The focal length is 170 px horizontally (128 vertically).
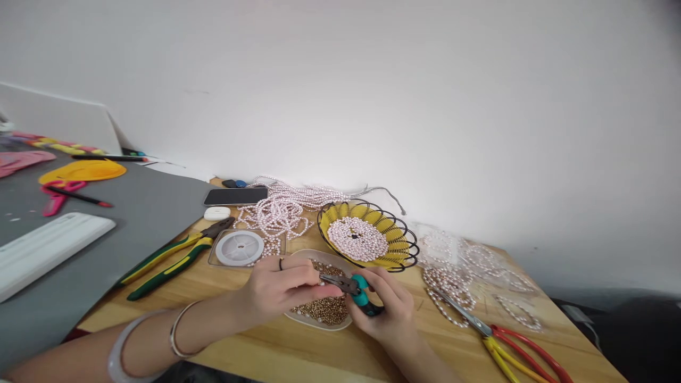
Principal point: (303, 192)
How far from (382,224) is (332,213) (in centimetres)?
13.0

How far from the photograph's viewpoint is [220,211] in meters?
0.365

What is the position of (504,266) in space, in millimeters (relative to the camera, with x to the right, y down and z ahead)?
(493, 243, 408)

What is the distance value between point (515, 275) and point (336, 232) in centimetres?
45.6

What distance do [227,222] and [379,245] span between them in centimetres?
33.5

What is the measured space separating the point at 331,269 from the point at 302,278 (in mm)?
188

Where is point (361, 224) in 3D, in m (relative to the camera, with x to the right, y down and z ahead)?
(0.140, 0.107, 0.412)

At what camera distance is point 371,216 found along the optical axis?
0.426 meters

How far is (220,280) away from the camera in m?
0.273

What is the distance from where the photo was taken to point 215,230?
1.073 feet

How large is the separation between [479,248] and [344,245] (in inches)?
15.77

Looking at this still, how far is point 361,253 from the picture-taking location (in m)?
0.336

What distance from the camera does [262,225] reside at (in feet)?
1.108

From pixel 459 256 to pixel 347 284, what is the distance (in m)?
0.384

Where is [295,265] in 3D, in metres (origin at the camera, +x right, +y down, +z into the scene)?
(-0.010, 0.102, 0.174)

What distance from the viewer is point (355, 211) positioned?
435 mm

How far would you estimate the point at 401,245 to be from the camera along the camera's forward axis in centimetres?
35.8

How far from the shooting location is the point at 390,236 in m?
0.384

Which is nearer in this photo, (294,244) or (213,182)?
(294,244)
